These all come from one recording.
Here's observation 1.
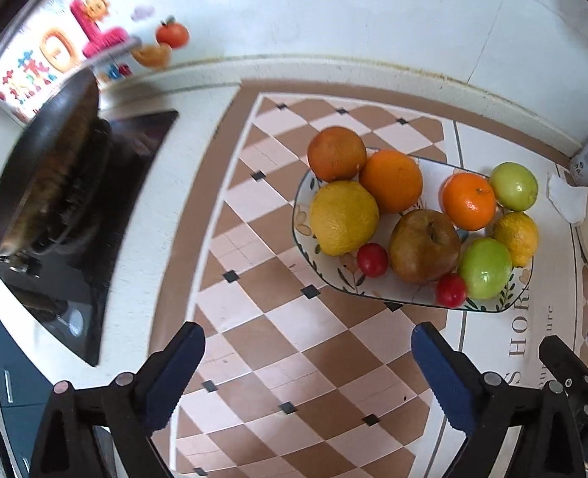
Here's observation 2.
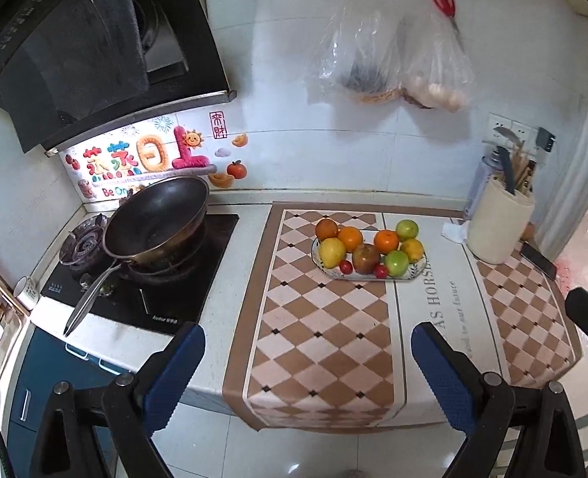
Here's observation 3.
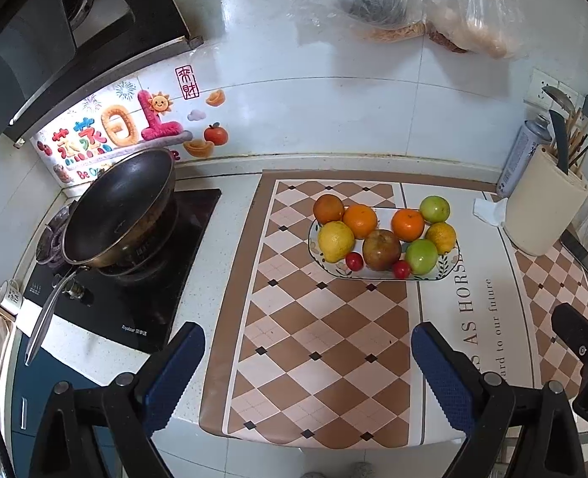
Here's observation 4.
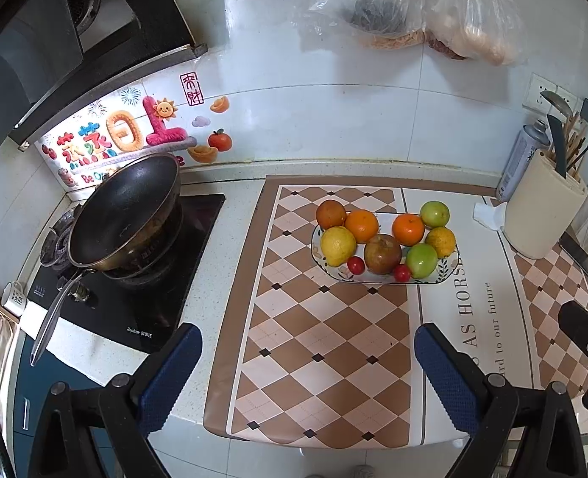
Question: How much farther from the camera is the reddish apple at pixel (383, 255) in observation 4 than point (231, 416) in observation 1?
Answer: 17.5cm

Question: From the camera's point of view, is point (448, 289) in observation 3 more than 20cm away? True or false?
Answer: True

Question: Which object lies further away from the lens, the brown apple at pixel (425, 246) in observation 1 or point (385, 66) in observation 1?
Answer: Point (385, 66) in observation 1

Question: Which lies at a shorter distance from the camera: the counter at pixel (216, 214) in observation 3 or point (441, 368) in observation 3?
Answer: Point (441, 368) in observation 3

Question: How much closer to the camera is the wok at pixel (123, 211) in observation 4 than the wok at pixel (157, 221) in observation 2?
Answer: 13.4cm

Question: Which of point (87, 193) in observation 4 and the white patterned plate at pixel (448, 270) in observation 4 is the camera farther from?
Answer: Point (87, 193) in observation 4

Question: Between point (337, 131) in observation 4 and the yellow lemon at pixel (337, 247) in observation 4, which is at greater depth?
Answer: Point (337, 131) in observation 4

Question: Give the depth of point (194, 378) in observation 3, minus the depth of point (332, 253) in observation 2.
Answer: -20.7cm

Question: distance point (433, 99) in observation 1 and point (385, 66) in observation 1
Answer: 9.0cm

